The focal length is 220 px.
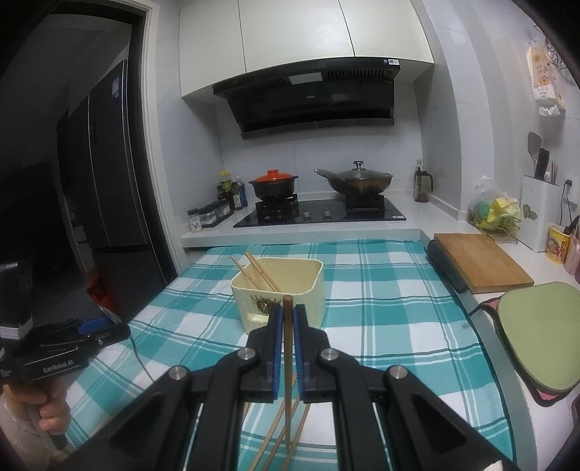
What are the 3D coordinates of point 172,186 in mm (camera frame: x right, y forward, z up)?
(-521, 896, 296)

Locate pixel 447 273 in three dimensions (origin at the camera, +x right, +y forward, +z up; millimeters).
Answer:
(413, 460, -59)

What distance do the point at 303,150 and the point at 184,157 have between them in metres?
0.679

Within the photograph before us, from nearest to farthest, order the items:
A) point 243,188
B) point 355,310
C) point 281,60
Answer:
point 355,310
point 281,60
point 243,188

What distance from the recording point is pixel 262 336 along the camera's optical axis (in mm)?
95

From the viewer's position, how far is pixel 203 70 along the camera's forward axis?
77.6cm

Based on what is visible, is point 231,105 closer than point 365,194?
No

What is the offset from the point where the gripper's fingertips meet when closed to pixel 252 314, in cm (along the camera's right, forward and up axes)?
(-6.4, 27.5, -8.4)

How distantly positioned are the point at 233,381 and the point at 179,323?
0.508 meters

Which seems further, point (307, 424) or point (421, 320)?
point (421, 320)

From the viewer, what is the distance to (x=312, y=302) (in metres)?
0.375

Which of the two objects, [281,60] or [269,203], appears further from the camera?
[269,203]

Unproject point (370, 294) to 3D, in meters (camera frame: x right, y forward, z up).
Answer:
(0.205, 0.508, -0.105)

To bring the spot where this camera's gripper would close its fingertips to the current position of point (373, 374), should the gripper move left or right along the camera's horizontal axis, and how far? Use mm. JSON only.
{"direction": "right", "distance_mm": 31}

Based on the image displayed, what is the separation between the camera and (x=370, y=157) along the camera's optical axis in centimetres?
114.7

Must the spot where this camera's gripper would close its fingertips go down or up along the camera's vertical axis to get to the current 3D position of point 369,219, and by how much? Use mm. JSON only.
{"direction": "up", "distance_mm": 164}

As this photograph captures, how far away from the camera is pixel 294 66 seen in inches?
28.49

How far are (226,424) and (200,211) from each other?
3.491 ft

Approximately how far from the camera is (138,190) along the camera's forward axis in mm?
824

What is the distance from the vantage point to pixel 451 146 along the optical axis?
67.4cm

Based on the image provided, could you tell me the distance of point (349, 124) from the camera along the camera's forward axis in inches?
42.69

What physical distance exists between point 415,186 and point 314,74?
79.2cm

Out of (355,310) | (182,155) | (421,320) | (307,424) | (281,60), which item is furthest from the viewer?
(182,155)

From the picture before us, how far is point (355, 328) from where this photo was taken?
41.4 cm

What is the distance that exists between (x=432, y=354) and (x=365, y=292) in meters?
0.239

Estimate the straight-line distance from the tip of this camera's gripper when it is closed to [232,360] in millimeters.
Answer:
59

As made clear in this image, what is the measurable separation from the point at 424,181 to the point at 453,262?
751 millimetres
